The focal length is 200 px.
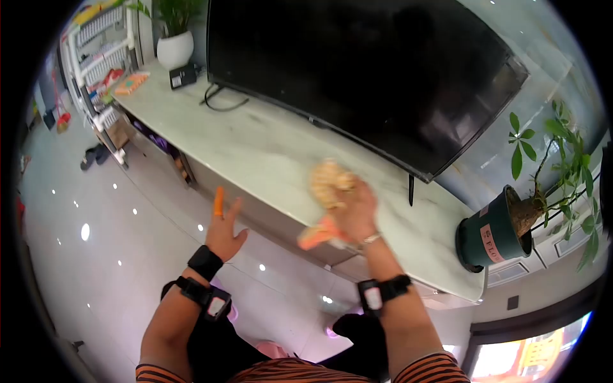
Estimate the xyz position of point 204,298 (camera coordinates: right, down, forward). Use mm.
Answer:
(-198, 191, 266)

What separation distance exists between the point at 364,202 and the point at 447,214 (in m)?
0.348

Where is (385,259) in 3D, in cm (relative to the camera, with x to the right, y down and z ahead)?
(12.3, 12.2, 31.6)

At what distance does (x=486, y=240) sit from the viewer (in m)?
0.349

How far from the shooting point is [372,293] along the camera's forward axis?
27.3 cm

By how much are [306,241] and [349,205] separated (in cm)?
11.2

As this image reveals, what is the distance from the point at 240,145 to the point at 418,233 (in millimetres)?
499

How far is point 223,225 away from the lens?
0.353 meters

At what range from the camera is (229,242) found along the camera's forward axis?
0.339 metres

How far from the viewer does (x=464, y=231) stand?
0.450m

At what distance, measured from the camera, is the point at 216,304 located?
0.269m

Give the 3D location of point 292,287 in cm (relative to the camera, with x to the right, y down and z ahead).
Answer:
(-10.3, 41.3, 76.4)

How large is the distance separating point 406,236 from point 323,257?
303mm

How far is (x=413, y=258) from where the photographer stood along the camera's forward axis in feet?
1.370

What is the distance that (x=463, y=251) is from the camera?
432mm

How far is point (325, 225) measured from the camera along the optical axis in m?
0.381
